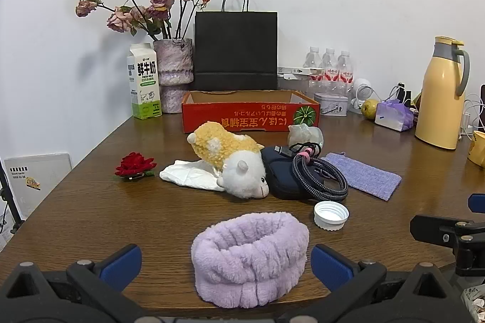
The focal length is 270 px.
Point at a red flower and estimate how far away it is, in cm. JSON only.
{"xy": [135, 164], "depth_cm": 38.3}
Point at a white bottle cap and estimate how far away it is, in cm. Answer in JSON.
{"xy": [330, 215], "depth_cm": 28.5}
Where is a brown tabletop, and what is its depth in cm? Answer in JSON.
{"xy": [85, 214], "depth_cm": 31.2}
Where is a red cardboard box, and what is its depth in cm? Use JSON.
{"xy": [249, 115], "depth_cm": 59.7}
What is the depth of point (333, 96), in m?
0.793
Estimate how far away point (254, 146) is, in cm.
37.7
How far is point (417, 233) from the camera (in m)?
0.150
